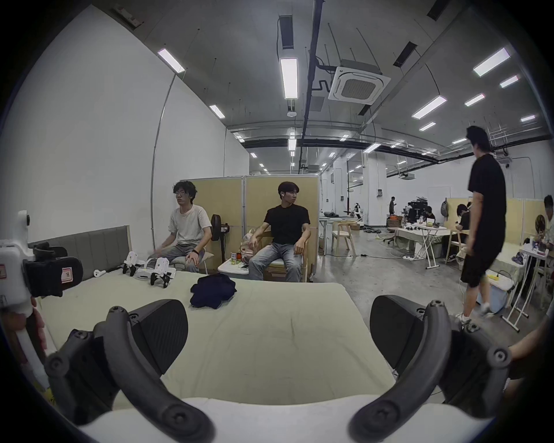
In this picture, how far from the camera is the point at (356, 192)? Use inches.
about 286.1 inches
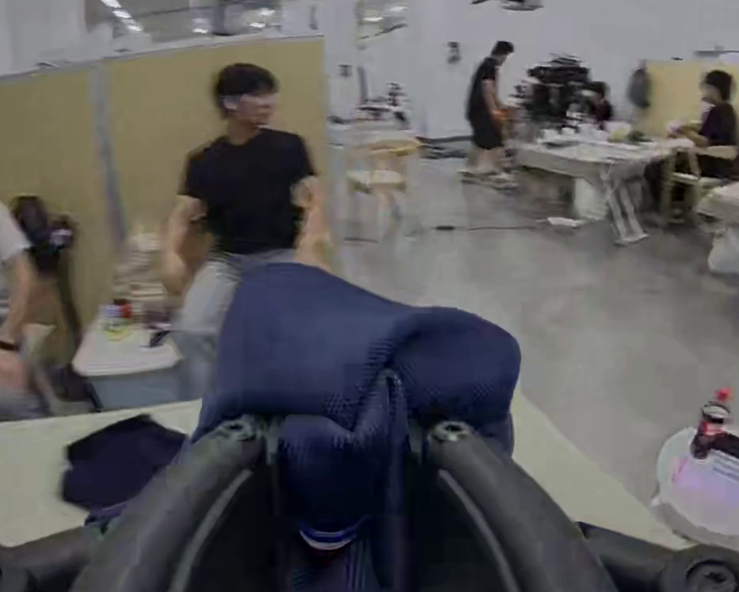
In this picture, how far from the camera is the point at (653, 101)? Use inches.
about 180.2 inches
